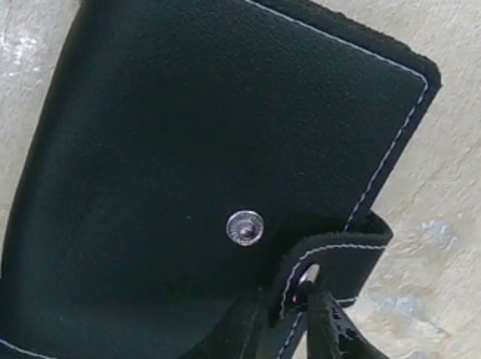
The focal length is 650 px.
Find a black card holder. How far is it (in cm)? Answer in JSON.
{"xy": [236, 102], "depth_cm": 13.8}
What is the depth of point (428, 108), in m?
0.146
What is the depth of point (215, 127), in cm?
14.0
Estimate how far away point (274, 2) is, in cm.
13.3
